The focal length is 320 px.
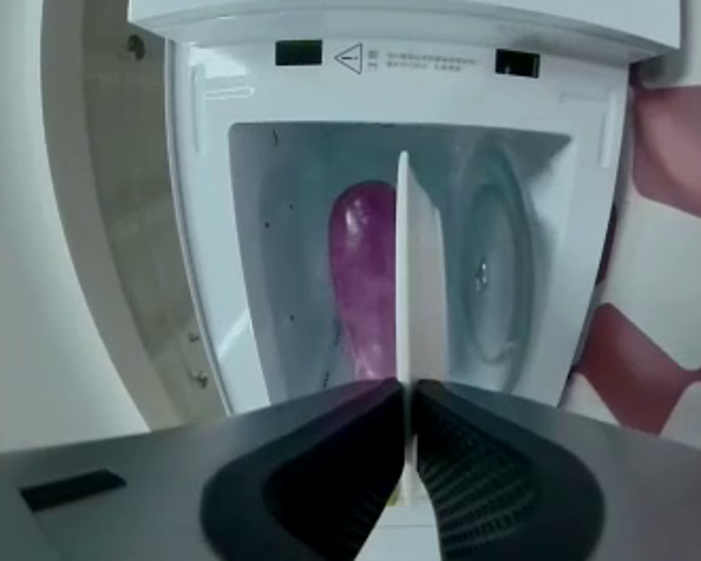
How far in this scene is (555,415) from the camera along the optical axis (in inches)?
2.90

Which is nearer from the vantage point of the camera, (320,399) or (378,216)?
(320,399)

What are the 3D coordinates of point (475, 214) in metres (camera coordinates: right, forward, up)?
(0.131, 0.315, 0.068)

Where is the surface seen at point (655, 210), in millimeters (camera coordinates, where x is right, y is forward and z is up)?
(157, 117, 31)

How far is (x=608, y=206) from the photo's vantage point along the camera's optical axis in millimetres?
134

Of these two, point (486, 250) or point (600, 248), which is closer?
point (600, 248)

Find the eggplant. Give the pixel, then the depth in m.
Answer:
[365, 276], 0.133 m

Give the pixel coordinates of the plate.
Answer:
(424, 265)

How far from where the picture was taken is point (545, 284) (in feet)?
0.552

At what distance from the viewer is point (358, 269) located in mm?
133

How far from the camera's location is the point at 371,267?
131mm

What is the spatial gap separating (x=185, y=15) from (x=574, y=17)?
0.155m

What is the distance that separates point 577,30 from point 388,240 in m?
0.119

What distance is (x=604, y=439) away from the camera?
58 millimetres

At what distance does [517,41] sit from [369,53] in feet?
0.220

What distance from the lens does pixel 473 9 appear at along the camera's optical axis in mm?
85

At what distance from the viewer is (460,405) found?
88mm

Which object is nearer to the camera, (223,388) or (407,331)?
(407,331)

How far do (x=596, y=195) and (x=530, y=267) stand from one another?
65 millimetres
